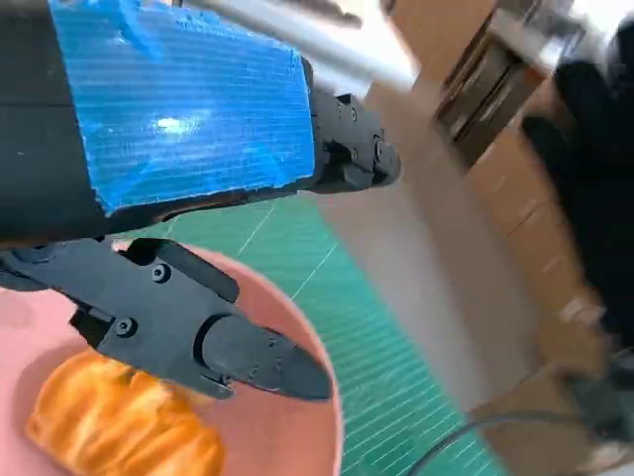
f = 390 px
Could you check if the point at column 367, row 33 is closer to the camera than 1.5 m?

yes

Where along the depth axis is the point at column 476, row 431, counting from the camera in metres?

0.37

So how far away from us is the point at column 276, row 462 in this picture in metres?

0.23

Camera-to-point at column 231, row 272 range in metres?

0.27

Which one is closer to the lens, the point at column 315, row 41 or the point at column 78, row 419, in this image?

point at column 78, row 419

